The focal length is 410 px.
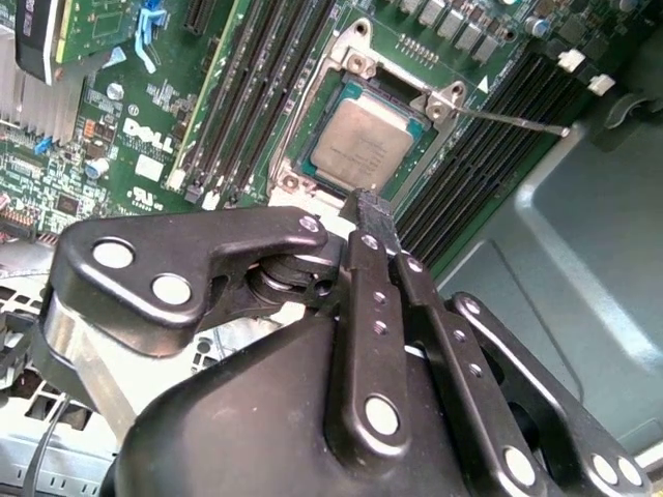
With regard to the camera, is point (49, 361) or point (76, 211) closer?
point (49, 361)

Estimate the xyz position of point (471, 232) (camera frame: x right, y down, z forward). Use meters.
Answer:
(0.086, -0.008, 0.249)

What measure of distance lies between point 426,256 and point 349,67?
123 mm

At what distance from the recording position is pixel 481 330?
4.40 inches

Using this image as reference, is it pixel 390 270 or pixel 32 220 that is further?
pixel 32 220

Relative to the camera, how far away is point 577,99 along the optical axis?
0.672 ft

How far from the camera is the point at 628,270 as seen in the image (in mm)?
160

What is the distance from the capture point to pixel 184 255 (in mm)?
78

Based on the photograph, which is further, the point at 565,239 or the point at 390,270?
the point at 565,239

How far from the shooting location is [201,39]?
7.46 inches

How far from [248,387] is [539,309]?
16.4cm

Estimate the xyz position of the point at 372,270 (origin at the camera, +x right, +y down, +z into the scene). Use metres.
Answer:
(0.011, 0.006, 0.104)

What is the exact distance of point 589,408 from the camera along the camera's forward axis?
0.147 meters

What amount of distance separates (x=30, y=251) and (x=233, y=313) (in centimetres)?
24.3

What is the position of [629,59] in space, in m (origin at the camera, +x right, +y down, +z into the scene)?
(0.144, -0.090, 0.195)

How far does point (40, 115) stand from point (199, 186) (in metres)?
0.081

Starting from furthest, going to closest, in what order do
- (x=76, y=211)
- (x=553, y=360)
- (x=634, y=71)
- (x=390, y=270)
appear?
1. (x=76, y=211)
2. (x=634, y=71)
3. (x=553, y=360)
4. (x=390, y=270)

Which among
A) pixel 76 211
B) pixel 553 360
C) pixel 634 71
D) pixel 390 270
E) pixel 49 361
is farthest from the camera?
pixel 76 211

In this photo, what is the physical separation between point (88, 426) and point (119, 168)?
15.4 centimetres

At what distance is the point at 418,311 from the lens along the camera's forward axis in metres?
0.104

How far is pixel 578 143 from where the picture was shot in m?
0.212

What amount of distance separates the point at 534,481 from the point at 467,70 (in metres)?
0.185

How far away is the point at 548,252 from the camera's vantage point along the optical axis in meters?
0.196
